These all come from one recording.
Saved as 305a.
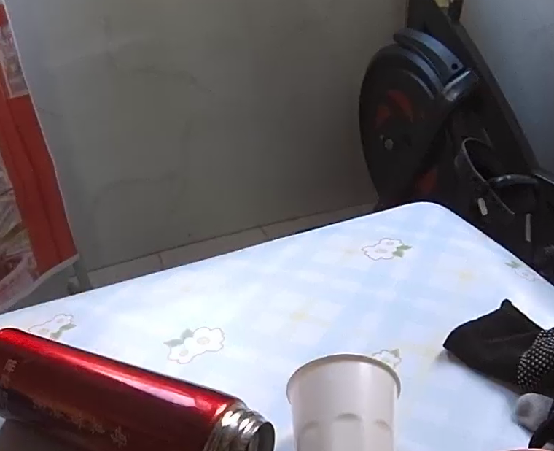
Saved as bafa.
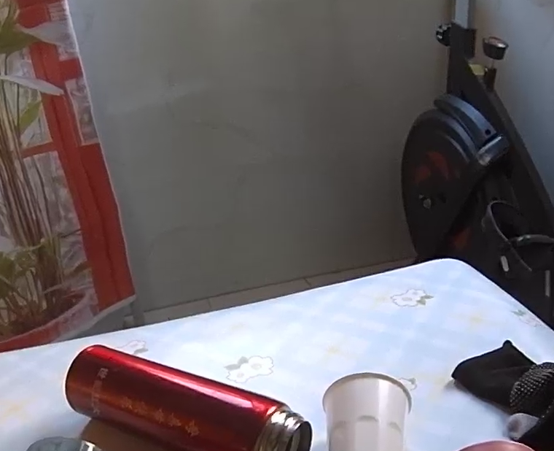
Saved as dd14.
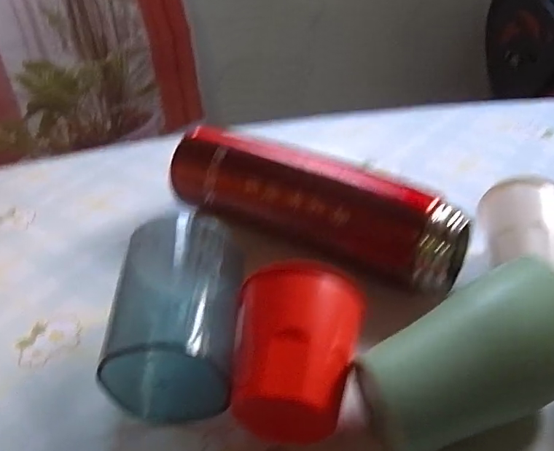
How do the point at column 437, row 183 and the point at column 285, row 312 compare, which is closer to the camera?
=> The point at column 285, row 312
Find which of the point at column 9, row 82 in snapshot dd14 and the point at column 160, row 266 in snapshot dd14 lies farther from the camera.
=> The point at column 9, row 82 in snapshot dd14
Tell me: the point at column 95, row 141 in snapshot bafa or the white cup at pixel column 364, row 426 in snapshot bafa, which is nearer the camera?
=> The white cup at pixel column 364, row 426 in snapshot bafa
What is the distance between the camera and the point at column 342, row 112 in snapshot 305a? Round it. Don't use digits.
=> One hundred fifty-one centimetres
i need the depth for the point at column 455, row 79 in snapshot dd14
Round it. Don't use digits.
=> One hundred fifty centimetres
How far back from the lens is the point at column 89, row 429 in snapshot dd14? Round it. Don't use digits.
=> Twenty-six centimetres
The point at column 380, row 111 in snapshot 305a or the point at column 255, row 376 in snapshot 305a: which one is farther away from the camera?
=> The point at column 380, row 111 in snapshot 305a
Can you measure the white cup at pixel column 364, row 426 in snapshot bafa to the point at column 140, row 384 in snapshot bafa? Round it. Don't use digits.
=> Seventeen centimetres
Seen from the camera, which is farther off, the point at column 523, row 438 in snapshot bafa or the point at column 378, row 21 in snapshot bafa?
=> The point at column 378, row 21 in snapshot bafa
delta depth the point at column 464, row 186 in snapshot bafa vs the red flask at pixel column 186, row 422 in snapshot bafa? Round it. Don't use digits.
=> Eighty-two centimetres
